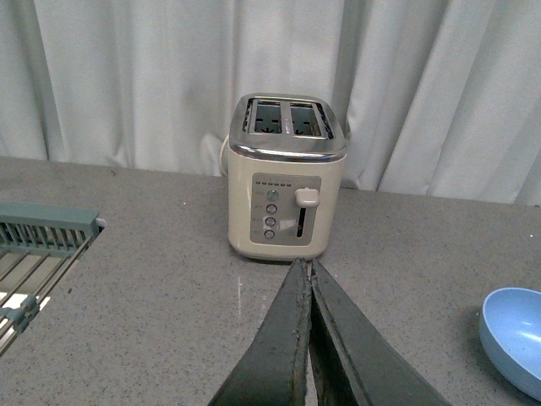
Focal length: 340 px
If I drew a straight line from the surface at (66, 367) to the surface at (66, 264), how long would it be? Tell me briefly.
21.4 centimeters

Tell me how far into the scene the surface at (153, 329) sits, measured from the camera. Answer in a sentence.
I'd say 39.5 centimeters.

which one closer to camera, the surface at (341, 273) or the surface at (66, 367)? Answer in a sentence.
The surface at (66, 367) is closer to the camera.

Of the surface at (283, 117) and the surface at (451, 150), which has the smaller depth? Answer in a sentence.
The surface at (283, 117) is closer to the camera.

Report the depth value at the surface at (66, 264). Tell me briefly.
52.0 centimeters.

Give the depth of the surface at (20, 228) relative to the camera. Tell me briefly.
Roughly 57.8 centimeters from the viewpoint.

